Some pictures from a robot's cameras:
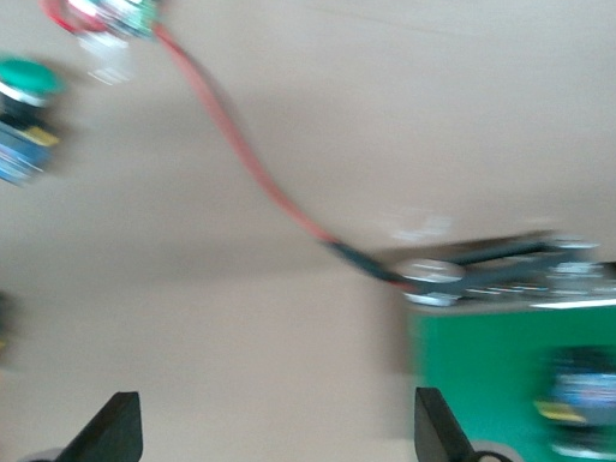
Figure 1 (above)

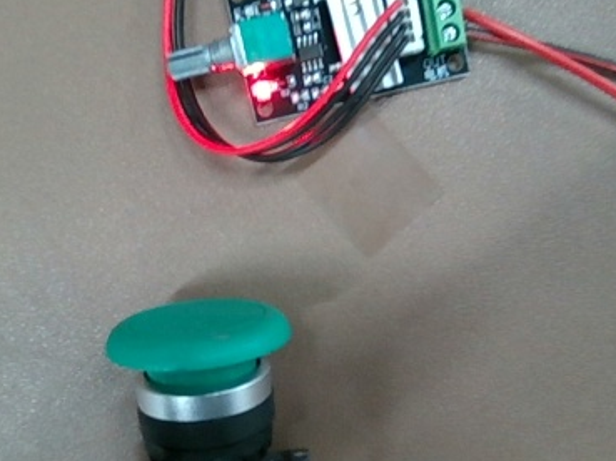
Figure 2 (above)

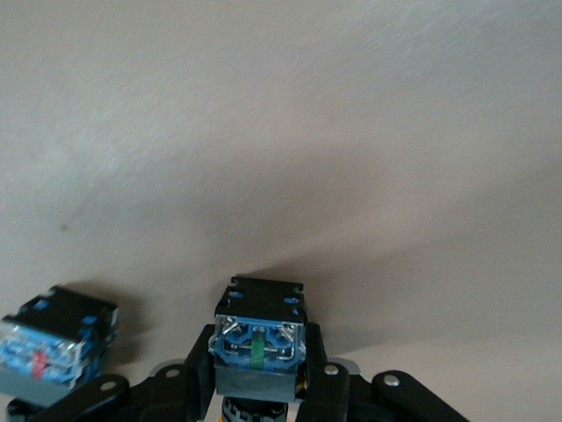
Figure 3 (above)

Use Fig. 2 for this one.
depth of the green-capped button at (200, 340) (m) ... 0.127
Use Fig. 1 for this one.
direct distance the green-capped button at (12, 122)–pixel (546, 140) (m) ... 0.363
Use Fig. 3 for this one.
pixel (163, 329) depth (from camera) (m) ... 0.163
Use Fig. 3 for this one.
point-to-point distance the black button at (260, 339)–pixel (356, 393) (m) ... 0.038
